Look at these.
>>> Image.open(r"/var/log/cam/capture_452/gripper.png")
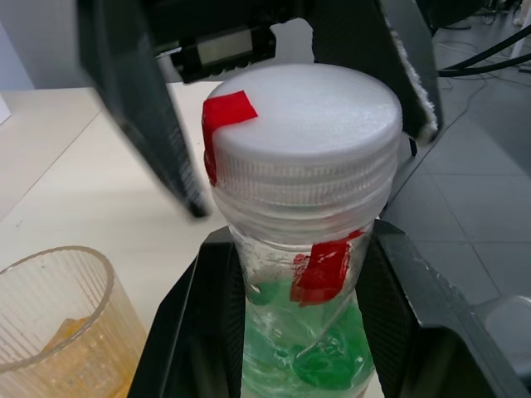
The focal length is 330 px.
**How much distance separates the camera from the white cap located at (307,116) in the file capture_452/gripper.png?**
5.9 centimetres

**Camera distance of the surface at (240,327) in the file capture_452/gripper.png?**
6.8 centimetres

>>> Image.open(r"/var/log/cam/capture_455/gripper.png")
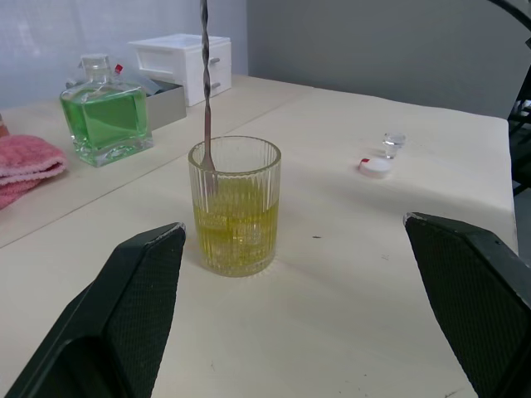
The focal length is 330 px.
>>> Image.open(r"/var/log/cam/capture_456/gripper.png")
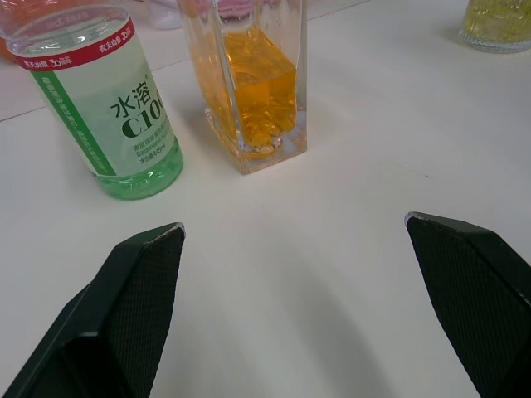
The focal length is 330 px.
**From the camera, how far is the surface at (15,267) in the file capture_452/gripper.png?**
16.8 centimetres

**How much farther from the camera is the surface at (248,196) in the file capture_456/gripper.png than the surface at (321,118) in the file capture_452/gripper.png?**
15.6 centimetres

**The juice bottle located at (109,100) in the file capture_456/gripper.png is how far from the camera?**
17.5 centimetres

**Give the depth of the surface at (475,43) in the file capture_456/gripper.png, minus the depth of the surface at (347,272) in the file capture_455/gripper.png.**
4.4 centimetres

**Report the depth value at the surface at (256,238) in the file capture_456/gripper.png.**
19.0 centimetres

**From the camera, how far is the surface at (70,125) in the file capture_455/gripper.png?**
41.0 centimetres

